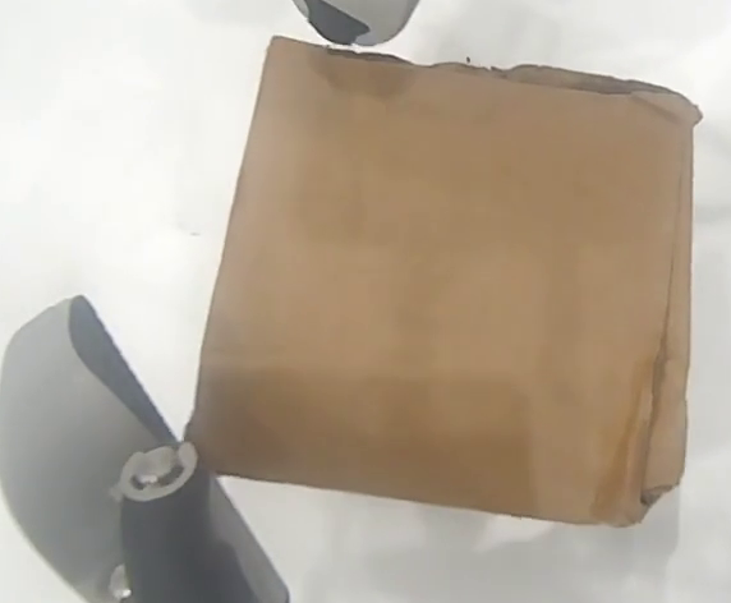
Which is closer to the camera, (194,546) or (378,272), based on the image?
(194,546)

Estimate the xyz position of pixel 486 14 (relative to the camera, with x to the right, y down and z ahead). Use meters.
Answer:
(0.041, -0.100, 0.207)

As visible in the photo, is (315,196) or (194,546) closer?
(194,546)

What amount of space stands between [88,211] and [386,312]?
14.2 cm

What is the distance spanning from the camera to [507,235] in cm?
11.4

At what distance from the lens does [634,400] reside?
0.11 meters

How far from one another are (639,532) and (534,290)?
0.10 m

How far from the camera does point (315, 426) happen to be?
117mm

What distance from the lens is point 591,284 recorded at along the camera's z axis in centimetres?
11.0

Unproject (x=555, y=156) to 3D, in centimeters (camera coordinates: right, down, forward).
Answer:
(3.6, -2.8, 11.4)

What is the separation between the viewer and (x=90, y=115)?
0.23 meters

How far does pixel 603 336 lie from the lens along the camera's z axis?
4.26 inches

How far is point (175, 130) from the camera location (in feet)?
0.72

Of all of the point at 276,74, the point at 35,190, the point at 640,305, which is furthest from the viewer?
the point at 35,190

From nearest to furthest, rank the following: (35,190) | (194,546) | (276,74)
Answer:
(194,546) < (276,74) < (35,190)

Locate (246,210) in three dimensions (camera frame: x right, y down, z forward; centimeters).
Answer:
(-2.2, -1.7, 12.4)

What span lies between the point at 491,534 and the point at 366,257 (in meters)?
0.10

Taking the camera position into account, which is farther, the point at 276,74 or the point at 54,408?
the point at 276,74

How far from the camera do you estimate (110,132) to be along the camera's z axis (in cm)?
22.4

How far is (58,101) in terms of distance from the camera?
0.23m

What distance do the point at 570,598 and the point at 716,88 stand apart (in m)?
0.17

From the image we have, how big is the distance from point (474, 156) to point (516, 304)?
0.099 ft

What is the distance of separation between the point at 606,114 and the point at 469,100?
0.03 m
